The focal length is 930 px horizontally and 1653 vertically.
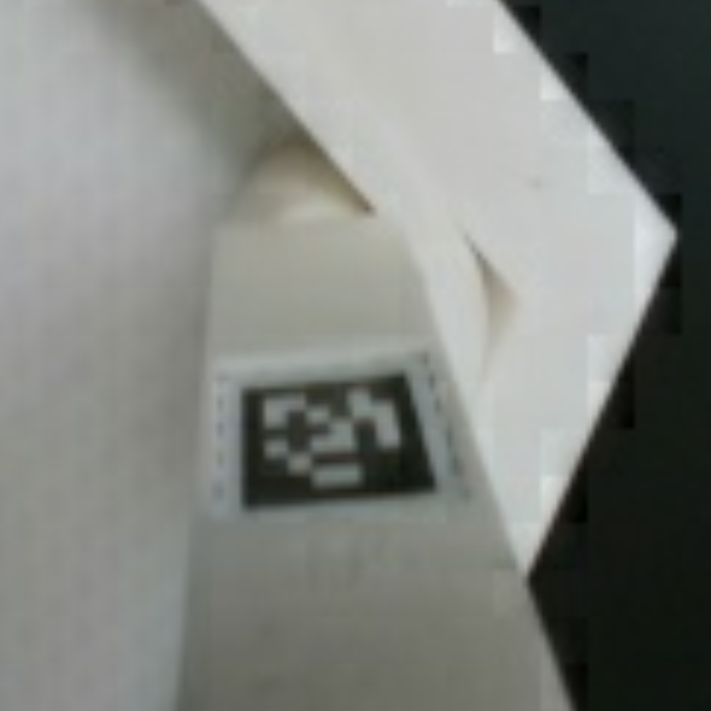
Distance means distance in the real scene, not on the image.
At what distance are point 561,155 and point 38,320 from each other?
0.329ft

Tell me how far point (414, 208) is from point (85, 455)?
0.075m

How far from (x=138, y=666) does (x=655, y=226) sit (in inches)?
4.53

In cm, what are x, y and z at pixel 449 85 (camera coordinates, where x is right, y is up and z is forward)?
(1.6, 2.5, 15.5)

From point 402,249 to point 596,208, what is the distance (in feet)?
0.116

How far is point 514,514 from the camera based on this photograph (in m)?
0.172

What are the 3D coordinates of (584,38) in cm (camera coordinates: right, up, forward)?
(4.5, 3.5, 18.7)

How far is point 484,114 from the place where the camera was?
6.19 inches

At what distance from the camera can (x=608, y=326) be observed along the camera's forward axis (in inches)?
6.62

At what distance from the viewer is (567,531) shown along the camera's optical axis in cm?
20.7

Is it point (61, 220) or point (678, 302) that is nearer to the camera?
point (61, 220)

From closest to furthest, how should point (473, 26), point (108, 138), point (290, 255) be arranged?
1. point (290, 255)
2. point (473, 26)
3. point (108, 138)

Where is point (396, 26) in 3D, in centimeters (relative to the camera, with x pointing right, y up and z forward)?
(0.7, 3.0, 15.2)

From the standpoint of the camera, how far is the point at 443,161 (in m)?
0.158

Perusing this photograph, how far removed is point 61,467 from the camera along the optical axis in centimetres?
18.5

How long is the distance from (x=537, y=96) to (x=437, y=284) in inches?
0.95

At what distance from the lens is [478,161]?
0.521 feet

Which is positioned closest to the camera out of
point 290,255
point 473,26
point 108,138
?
point 290,255

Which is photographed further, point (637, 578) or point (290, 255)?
point (637, 578)

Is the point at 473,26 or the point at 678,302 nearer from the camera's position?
the point at 473,26

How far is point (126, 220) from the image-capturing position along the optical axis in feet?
0.585

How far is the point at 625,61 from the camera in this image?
7.44 inches

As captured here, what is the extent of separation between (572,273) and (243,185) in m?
0.062
